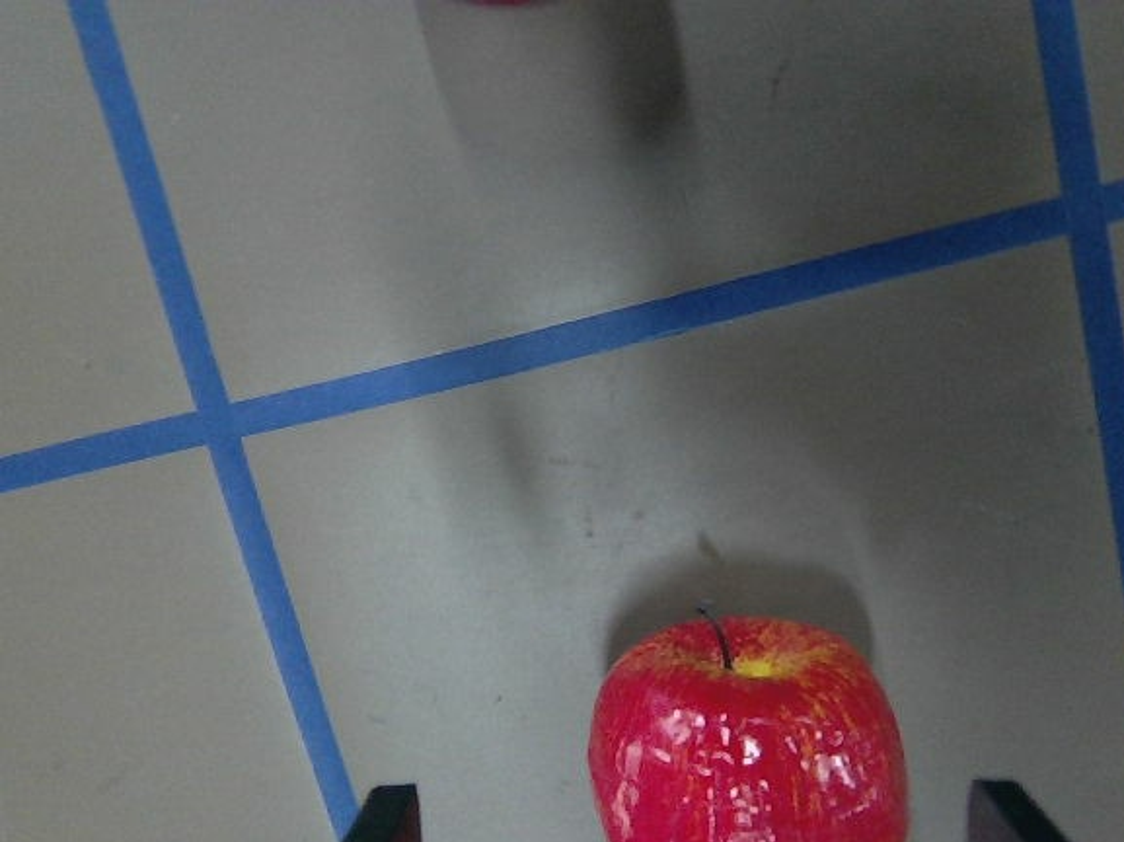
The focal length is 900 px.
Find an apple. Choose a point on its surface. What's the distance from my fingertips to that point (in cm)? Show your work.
Where the fingertips would meet: at (698, 795), depth ≈ 16.0 cm
Apple: at (747, 759), depth ≈ 19.9 cm
Forward = object depth - fingertip depth = 19.9 - 16.0 = 3.9 cm
Right of the fingertips ≈ 1.4 cm
Down from the fingertips ≈ 0.6 cm
Total distance = √(forward² + right² + down²) = √(3.9² + 1.4² + 0.6²) = 4.2 cm
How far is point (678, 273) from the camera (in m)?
0.239
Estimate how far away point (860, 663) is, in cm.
22.2
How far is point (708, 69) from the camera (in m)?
0.230
